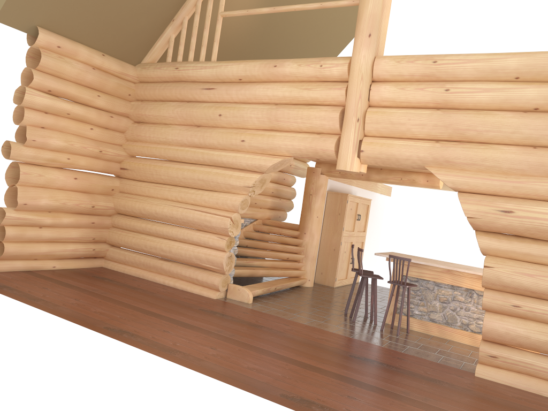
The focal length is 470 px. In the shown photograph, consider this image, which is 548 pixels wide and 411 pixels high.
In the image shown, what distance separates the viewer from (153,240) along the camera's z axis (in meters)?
9.68

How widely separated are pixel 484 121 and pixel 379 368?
3689mm

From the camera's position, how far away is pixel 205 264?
892cm

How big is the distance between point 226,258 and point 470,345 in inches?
177

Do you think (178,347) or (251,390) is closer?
(251,390)

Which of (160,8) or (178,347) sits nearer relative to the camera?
(178,347)

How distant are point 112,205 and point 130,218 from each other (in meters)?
0.51

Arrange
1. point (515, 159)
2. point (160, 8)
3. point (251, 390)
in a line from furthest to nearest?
point (160, 8)
point (515, 159)
point (251, 390)

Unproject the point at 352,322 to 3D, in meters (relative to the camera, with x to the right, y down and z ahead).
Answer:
(1.41, 2.09, 8.46)

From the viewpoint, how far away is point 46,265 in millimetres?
9095

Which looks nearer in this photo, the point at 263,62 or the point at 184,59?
the point at 263,62

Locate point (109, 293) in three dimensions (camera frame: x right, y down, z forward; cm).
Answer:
(-276, 148, 799)

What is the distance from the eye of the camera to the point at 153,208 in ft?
31.3

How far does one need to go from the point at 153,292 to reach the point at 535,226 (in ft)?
20.3

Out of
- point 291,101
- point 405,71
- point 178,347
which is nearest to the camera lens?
point 178,347

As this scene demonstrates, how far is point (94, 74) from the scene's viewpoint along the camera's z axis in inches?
368

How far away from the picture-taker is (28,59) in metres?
8.64

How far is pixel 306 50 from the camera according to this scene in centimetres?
1343

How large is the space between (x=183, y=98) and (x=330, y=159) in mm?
3567

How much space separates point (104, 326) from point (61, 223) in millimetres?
3816

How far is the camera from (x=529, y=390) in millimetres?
6085

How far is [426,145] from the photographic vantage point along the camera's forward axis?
23.1 ft

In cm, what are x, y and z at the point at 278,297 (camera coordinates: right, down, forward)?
(8, 189, 970)
